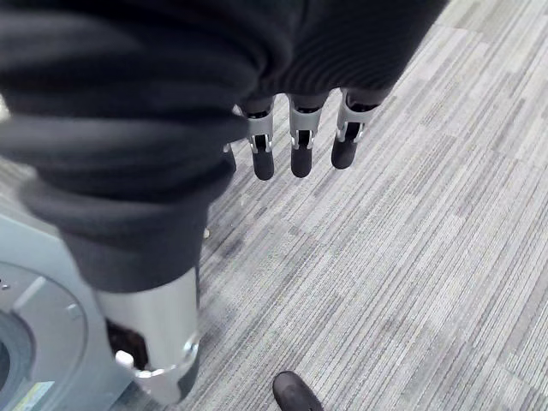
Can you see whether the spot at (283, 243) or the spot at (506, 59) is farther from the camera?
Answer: spot at (506, 59)
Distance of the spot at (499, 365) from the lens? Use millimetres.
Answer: 498
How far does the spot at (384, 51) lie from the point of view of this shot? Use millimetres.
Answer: 78
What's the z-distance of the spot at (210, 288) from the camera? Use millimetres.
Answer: 664
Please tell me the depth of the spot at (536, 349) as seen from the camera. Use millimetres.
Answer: 496
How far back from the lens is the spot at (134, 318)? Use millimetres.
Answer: 62
